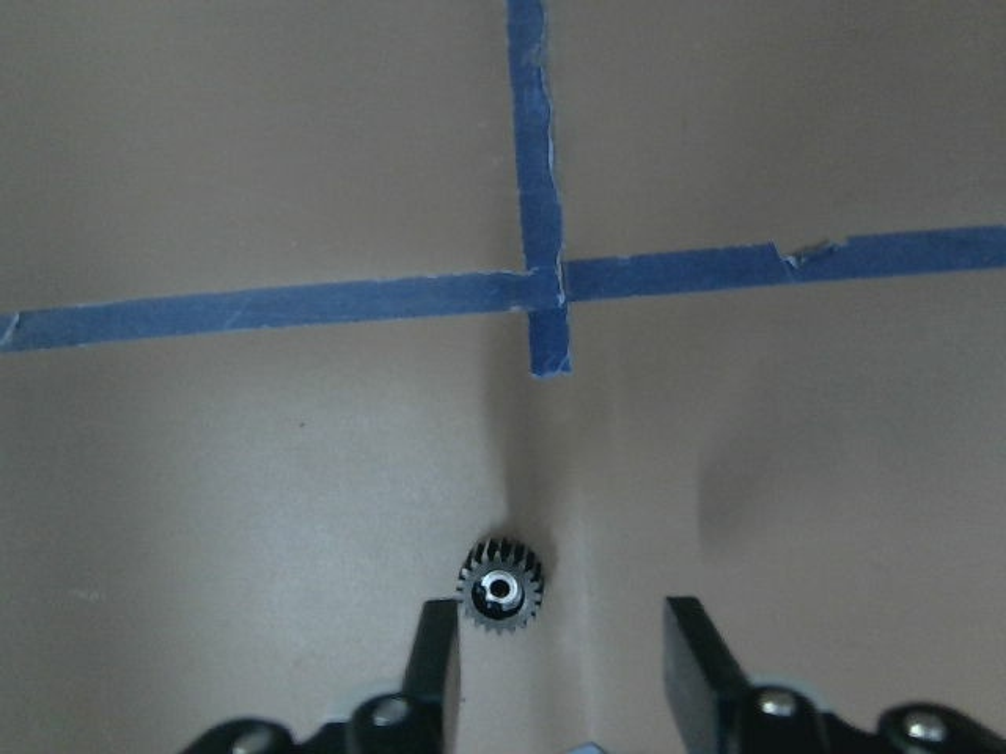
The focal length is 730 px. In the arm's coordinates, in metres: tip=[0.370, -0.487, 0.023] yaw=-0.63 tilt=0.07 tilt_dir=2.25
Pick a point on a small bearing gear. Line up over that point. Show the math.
Small bearing gear: pixel (500, 581)
Going straight down, the gripper lands at: (560, 588)
Error right in the image ≈ -0.014 m
Error up in the image ≈ 0.004 m
Image right, in the arm's axes = (cos(yaw), sin(yaw)) = (cos(-0.63), sin(-0.63)) = (0.808, -0.589)
Image up, in the arm's axes = (-sin(yaw), cos(yaw)) = (0.589, 0.808)
Move = error right * image right + error up * image up = -0.014 * (0.808, -0.589) + 0.004 * (0.589, 0.808) = (-0.009, 0.011) m
Target = tip + move = (0.370, -0.487) + (-0.009, 0.011) = (0.361, -0.476) m
Distance to move = sqrt((-0.009)^2 + 0.011^2) = 0.014 m
Lined up before moving (within 0.02 m)? 0.014 < 0.02, so yes
